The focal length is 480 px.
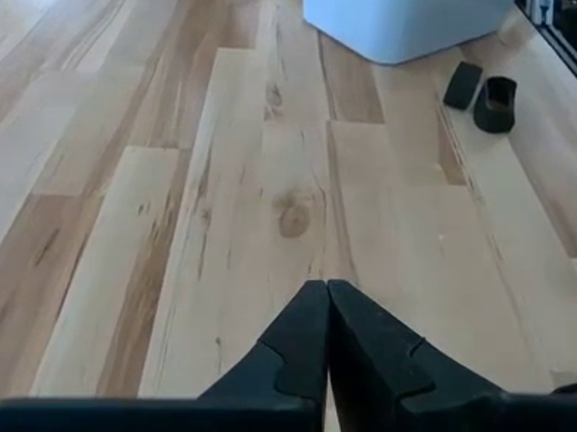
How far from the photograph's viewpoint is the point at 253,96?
1.185 ft

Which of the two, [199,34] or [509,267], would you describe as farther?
[199,34]

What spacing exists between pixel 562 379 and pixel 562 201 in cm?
13.0

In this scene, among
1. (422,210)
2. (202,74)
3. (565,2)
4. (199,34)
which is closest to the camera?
(422,210)

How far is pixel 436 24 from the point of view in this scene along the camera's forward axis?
1.311ft

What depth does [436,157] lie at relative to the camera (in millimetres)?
324

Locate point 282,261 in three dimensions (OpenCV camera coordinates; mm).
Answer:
(-3, 24, 251)

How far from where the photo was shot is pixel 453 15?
1.338 feet

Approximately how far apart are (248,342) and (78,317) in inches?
3.13

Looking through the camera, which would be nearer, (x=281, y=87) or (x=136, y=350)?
(x=136, y=350)

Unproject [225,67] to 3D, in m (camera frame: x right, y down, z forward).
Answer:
(-0.052, -0.121, 0.389)

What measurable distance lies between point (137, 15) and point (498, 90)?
325 mm

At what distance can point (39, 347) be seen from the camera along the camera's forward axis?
20.7 centimetres

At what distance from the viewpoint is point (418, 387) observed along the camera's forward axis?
0.060 metres

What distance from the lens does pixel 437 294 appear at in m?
0.243

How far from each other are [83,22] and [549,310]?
43.0 cm

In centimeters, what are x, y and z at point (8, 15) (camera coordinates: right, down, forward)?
(-25.3, -18.1, 42.7)

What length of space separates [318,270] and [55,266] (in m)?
0.133

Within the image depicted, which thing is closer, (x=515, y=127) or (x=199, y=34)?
(x=515, y=127)

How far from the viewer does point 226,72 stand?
383mm

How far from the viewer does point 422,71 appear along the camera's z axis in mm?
407

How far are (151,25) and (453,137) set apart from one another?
0.285 meters

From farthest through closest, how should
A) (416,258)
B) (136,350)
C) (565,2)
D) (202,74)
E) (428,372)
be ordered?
(565,2)
(202,74)
(416,258)
(136,350)
(428,372)
